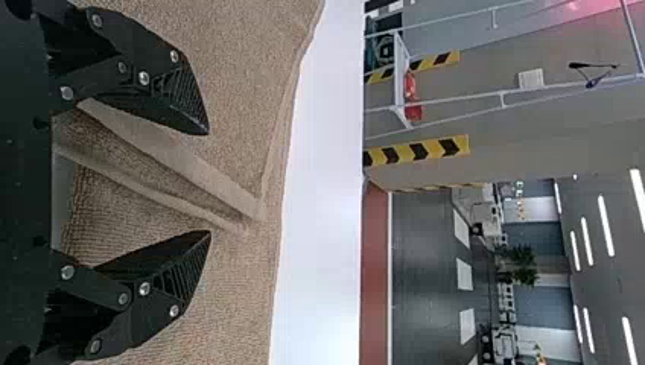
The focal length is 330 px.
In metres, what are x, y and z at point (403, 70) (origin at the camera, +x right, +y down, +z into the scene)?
(0.484, -0.701, 2.089)

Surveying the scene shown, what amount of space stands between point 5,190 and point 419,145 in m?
2.136

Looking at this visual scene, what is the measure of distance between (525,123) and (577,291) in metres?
10.687

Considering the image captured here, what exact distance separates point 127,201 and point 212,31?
0.465ft

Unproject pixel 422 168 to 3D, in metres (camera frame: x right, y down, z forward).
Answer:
(0.655, -0.091, 2.285)

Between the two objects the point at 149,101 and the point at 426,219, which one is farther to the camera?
the point at 426,219

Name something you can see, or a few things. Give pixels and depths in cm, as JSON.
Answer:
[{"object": "towel", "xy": [189, 172], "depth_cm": 21.0}]

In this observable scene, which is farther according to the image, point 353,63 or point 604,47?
point 604,47

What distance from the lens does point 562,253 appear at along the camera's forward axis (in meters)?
10.865

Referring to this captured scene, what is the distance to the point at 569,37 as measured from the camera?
183.6 centimetres

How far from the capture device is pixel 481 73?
2033 millimetres

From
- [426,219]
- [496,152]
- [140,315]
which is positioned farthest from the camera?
[426,219]

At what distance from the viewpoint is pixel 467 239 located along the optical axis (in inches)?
285.02

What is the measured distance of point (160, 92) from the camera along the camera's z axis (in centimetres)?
15.1

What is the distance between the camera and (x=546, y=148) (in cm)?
189.9

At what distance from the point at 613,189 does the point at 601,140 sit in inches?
215.51

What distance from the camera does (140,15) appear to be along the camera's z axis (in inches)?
7.79

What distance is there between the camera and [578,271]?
362.27 inches
